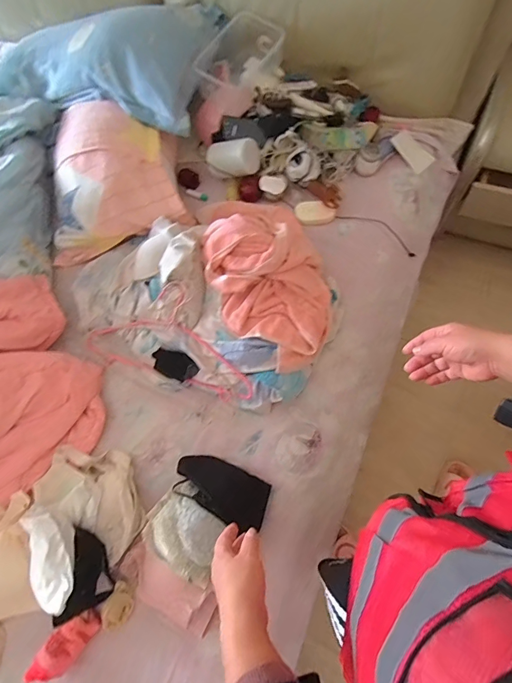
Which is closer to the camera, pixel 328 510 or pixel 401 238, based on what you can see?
pixel 328 510

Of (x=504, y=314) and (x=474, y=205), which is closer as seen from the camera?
(x=474, y=205)

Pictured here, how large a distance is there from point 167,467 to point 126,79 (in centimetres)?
93.7

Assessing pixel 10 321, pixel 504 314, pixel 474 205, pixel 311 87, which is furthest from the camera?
pixel 504 314

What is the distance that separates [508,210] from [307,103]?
68.0 centimetres

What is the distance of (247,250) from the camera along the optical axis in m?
0.818

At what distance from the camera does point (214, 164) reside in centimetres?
105.5

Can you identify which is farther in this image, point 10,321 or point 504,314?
point 504,314

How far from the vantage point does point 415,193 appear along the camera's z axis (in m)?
1.048

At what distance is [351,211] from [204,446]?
0.703 meters

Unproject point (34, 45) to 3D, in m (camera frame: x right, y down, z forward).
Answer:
(-0.594, -0.796, 1.057)

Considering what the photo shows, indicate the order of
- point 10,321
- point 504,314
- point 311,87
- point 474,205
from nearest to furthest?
point 10,321 < point 311,87 < point 474,205 < point 504,314

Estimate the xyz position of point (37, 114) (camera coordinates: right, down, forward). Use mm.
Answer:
(-566, -589, 1020)

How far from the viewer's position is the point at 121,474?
81.3 centimetres

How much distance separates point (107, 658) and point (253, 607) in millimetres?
483

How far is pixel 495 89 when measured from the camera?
1137 mm

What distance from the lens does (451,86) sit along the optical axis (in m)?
1.162

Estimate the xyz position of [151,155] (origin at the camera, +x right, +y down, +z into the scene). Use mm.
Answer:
(-254, -454, 960)

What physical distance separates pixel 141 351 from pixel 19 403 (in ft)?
0.878

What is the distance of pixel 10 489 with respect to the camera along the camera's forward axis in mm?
816

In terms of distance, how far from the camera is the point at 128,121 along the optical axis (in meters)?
0.970

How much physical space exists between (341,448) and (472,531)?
549 millimetres

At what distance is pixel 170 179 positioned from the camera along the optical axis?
980 mm
